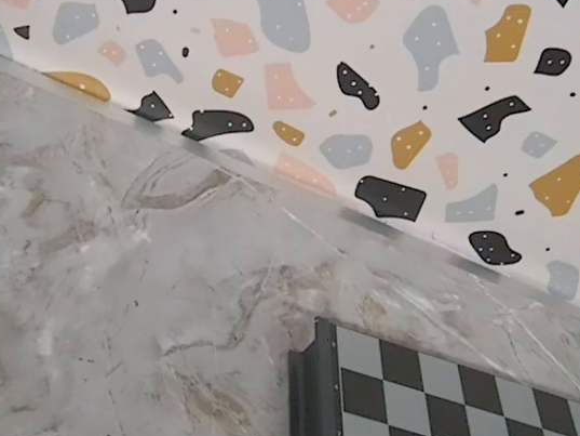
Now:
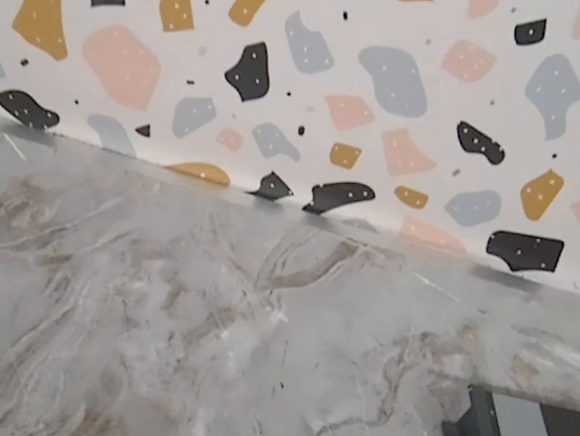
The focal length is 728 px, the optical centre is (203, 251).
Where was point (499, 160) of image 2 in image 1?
[374, 106]
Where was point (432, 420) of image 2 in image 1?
[279, 348]
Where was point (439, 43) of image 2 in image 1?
out of view
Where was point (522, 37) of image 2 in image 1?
out of view
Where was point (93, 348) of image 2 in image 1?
out of view
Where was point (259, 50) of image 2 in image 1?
out of view
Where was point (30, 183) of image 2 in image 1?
out of view
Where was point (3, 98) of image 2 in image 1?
out of view
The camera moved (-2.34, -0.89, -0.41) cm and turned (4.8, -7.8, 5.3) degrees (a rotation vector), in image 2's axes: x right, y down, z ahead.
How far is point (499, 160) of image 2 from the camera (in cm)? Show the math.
Match in image 1: (374, 106)
Lens distortion: small, but non-square pixels can throw off triangulation
Estimated depth ≈ 52.3 cm
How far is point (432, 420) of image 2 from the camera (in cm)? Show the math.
Match in image 1: (279, 348)
Lens distortion: small, but non-square pixels can throw off triangulation
Estimated depth ≈ 44.0 cm
